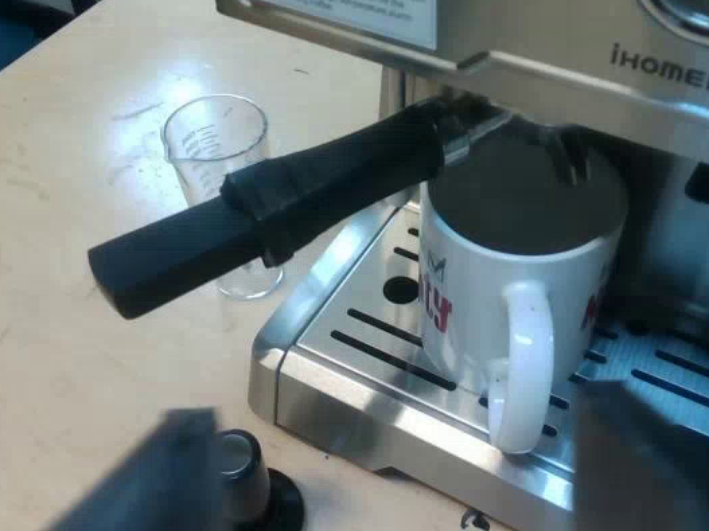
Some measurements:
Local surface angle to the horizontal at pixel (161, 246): 4 degrees
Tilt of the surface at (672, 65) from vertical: 1 degree
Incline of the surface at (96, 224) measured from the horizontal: 0 degrees
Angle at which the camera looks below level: 48 degrees
